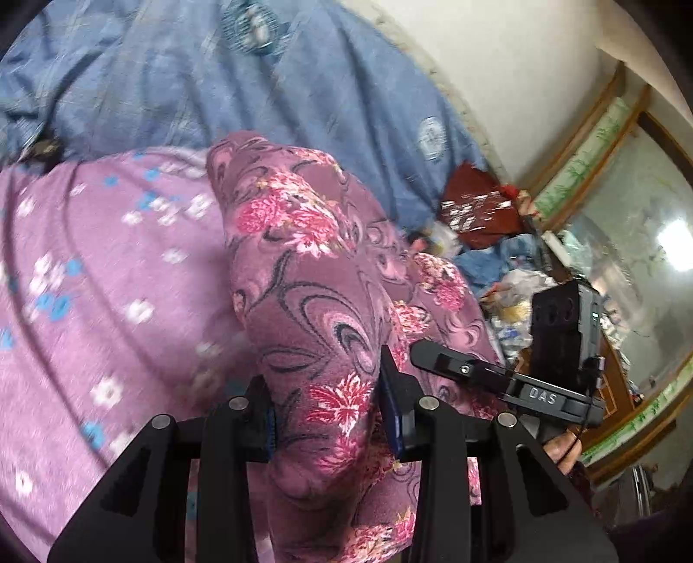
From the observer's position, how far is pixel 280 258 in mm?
101

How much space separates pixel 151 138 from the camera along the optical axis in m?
0.29

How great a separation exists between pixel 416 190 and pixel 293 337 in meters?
0.68

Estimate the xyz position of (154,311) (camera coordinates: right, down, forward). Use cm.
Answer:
(-16.2, 2.4, 20.3)

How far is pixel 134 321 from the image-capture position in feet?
0.60

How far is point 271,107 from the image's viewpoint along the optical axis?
0.37 m

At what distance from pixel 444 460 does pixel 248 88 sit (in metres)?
0.48

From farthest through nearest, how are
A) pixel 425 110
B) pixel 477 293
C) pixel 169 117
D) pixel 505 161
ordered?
pixel 505 161, pixel 477 293, pixel 425 110, pixel 169 117

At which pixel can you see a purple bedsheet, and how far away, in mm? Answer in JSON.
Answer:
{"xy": [108, 282], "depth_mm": 188}

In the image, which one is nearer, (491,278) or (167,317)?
(167,317)

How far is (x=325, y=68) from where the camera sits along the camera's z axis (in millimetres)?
371

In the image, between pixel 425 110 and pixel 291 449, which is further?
pixel 425 110

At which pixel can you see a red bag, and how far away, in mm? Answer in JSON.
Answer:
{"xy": [481, 208], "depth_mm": 740}

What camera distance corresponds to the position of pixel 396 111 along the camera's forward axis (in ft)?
1.63

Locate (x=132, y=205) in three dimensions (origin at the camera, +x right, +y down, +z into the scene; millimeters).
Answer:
(-268, -105, 270)

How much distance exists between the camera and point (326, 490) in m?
0.08

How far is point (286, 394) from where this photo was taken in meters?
0.09

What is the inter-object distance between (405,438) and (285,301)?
6.2 centimetres

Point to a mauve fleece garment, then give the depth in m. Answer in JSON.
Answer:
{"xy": [303, 282], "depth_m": 0.098}

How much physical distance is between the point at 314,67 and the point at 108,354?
512mm

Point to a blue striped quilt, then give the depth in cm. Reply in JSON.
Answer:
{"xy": [217, 87], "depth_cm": 30.0}
